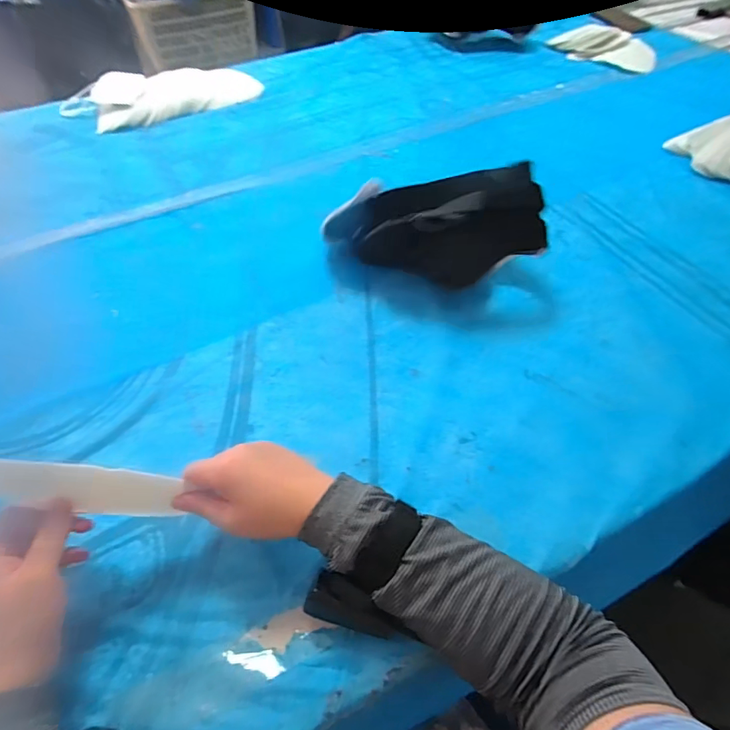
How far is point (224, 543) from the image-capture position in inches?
17.03

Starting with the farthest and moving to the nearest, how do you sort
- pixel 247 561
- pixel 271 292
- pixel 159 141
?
1. pixel 159 141
2. pixel 271 292
3. pixel 247 561

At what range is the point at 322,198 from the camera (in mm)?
756

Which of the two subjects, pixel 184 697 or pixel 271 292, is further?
pixel 271 292

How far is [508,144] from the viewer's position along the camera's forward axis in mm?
836

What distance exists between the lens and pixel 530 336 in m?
0.579

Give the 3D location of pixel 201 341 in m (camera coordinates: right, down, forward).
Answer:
(-0.206, -0.030, 0.586)

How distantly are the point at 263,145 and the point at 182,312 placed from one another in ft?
1.443

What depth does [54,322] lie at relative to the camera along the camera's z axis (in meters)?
0.598

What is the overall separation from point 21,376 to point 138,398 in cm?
14.6

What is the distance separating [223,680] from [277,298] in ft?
1.396

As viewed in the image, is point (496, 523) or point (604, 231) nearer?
point (496, 523)

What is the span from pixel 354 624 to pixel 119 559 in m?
0.225

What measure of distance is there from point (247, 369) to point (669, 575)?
77.6 cm

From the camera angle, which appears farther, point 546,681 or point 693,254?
point 693,254

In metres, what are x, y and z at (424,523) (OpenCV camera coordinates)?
(0.048, 0.128, 0.375)

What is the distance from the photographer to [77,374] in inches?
21.55

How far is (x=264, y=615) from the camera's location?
0.397 meters

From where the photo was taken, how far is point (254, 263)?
670mm

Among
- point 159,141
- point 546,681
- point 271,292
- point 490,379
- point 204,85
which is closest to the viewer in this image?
point 546,681

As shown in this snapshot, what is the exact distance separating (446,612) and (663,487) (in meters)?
0.270

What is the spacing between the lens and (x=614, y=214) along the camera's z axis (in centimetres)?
72.4

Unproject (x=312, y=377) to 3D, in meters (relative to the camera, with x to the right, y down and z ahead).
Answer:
(-0.061, 0.015, 0.547)
